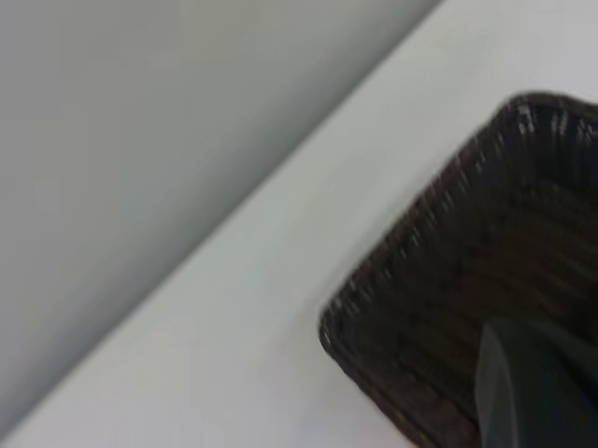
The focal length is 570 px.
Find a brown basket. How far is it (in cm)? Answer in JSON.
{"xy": [497, 242], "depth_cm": 56.8}
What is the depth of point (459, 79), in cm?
71.8
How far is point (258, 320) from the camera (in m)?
0.636
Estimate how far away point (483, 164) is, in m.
0.556
